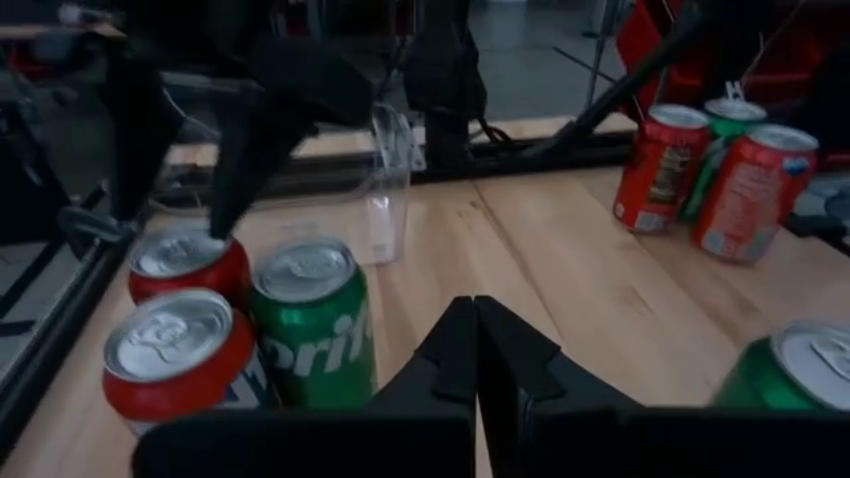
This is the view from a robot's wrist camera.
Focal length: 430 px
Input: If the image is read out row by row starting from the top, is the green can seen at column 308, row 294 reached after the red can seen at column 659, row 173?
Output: yes
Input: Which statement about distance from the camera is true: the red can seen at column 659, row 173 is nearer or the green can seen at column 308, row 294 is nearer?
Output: the green can is nearer
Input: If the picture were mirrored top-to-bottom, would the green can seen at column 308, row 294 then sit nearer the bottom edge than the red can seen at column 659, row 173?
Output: no
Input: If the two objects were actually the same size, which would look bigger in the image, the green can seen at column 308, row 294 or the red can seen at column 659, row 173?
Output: the green can
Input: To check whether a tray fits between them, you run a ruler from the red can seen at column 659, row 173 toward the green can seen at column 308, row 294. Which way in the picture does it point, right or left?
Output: left
